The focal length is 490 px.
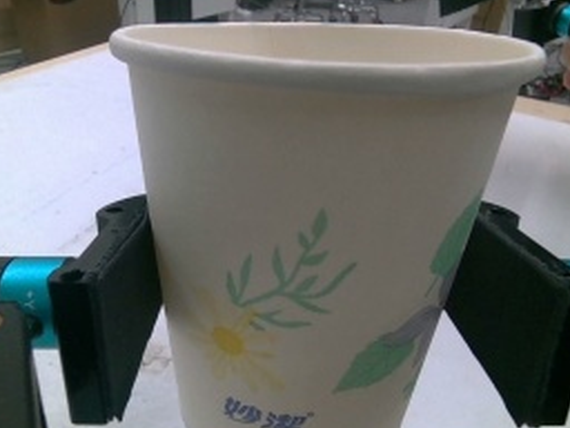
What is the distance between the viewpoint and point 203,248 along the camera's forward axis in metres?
0.073

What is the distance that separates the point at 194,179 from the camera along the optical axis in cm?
6.8

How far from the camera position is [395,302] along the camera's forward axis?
0.246ft

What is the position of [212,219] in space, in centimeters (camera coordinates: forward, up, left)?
(7.0, -0.1, 1.1)

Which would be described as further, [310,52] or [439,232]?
[310,52]

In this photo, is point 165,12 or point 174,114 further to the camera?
point 165,12

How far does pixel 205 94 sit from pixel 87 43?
2752mm

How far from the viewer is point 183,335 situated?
8.7 centimetres

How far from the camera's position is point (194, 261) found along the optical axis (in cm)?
7.6

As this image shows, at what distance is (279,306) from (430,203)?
0.026 metres

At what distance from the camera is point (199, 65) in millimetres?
59

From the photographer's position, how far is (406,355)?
3.32 inches

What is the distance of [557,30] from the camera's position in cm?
25.4

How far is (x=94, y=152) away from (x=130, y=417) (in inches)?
8.72

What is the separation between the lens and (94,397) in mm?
74

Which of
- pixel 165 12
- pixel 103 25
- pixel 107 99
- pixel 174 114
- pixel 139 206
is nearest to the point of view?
pixel 174 114

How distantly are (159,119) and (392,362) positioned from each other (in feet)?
0.180

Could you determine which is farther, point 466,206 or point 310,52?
point 310,52

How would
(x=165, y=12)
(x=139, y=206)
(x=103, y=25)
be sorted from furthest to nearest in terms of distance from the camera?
1. (x=103, y=25)
2. (x=165, y=12)
3. (x=139, y=206)

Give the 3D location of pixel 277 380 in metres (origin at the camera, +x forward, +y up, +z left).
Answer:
(0.080, -0.028, 0.001)

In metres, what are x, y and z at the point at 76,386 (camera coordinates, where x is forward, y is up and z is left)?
(0.073, -0.027, 0.033)
